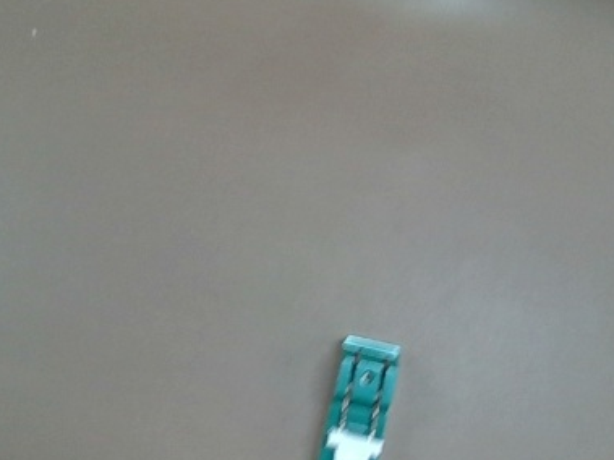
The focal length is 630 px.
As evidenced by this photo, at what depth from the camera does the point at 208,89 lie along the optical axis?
1.793 ft

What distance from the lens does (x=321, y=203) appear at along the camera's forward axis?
52.2cm

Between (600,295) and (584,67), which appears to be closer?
(600,295)

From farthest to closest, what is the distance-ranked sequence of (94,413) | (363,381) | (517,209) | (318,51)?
(318,51)
(517,209)
(94,413)
(363,381)

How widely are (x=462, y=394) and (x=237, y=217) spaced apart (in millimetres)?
229

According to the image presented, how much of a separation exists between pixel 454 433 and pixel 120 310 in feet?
0.922

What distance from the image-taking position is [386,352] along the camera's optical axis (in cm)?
45.3

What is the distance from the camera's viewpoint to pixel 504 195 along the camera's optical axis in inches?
20.62

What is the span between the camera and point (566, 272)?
508mm

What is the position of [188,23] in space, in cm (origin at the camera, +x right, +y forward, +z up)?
(-10.3, 56.2, 17.9)

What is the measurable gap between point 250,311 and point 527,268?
22.7 cm

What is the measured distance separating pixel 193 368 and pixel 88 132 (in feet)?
0.722

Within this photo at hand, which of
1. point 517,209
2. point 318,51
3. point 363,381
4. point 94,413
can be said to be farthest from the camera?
point 318,51

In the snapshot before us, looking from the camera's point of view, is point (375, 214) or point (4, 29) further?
point (4, 29)

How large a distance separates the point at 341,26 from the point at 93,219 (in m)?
0.269

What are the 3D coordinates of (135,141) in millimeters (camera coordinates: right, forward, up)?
(-145, 535, 74)

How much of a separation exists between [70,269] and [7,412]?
4.81 inches

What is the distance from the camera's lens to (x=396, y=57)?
553mm

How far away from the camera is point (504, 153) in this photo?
0.533 meters

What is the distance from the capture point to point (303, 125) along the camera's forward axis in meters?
0.538

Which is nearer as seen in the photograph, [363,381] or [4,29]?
[363,381]

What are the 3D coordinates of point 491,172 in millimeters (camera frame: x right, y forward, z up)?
(153, 528, 47)

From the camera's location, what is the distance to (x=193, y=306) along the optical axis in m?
0.501
